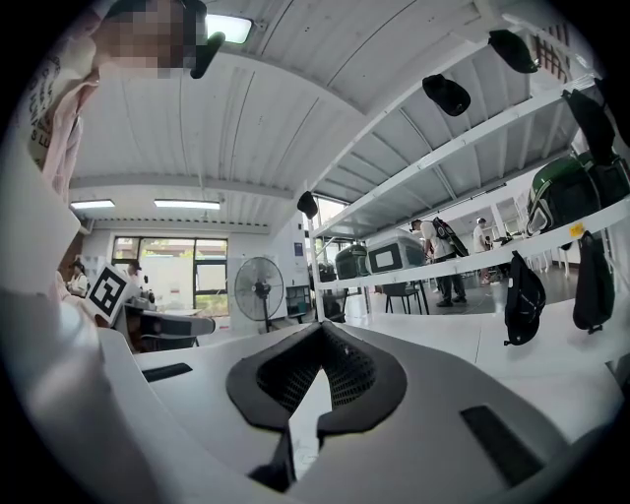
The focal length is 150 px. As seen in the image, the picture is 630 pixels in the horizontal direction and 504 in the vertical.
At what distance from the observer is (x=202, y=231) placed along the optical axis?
3.338 m

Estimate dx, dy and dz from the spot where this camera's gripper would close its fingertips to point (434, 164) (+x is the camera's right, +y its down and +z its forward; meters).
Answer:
(0.459, -0.394, 0.353)

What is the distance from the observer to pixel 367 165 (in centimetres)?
105.0

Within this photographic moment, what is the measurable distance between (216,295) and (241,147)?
3524 millimetres

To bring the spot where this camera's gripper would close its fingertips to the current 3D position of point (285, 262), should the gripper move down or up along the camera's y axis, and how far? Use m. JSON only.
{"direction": "down", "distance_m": 0.325}

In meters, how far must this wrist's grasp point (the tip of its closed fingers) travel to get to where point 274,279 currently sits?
1.885

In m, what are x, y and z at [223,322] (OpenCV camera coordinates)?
(-2.331, 1.733, 2.962)

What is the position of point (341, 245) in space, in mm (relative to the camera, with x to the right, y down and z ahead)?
(812, -179, 6105)

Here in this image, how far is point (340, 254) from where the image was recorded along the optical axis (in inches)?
46.27

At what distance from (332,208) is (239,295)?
5474 millimetres

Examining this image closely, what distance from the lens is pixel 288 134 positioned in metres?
1.617

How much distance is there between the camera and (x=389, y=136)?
0.777m

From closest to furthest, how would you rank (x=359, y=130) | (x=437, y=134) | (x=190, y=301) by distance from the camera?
(x=437, y=134)
(x=359, y=130)
(x=190, y=301)

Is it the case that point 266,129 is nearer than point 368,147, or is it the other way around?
point 368,147

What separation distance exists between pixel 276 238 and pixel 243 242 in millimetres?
982

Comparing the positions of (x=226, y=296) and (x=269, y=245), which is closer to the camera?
(x=226, y=296)

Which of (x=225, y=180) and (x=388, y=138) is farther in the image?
(x=225, y=180)

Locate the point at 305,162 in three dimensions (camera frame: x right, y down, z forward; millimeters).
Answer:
(-254, -1389, 2161)

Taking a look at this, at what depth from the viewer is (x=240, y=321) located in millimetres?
3069

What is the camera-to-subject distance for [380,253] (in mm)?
854

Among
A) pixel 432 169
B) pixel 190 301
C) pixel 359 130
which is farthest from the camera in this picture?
pixel 190 301

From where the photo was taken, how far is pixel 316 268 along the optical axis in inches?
45.80

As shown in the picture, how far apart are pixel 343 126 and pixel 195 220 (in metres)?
4.047

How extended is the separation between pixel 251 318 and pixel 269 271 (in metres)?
0.628

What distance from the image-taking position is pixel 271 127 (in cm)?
147.1

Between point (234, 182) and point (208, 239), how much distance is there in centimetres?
229.9

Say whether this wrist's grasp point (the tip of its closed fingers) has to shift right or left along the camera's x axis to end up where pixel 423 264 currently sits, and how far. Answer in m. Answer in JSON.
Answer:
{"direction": "right", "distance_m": 0.588}
